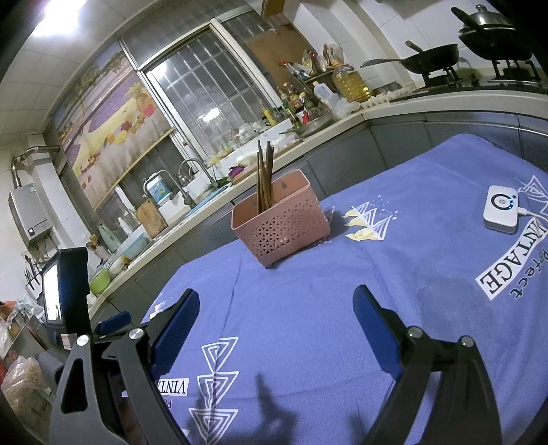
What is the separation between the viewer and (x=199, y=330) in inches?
14.05

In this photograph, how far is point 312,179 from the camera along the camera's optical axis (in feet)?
2.984

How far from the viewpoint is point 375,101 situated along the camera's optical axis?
0.799 m

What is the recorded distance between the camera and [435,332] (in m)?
0.143

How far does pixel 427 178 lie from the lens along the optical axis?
13.21 inches

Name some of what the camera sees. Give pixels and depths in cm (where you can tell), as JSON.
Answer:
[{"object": "wok", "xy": [432, 60]}, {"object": "blue printed tablecloth", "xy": [308, 308], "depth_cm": 27.2}, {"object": "pink perforated utensil basket", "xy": [283, 227], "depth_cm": 37.1}, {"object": "cable", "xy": [523, 212]}]

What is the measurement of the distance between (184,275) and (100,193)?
4.559 feet

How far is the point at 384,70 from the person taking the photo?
0.851m

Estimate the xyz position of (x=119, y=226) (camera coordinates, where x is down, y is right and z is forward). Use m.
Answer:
(-0.064, -1.319, 1.418)

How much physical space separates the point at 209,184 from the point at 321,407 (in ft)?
4.462

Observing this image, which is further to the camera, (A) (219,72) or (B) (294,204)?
(A) (219,72)

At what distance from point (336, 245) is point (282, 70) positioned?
1.451 meters

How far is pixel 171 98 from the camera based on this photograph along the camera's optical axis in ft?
4.149

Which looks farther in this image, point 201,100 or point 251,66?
point 201,100

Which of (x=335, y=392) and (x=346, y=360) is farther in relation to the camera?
(x=346, y=360)

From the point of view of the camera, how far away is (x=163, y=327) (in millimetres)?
76

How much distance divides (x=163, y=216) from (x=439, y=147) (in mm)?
1594

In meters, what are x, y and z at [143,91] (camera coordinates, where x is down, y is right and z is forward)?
(-1.078, -1.006, 1.086)
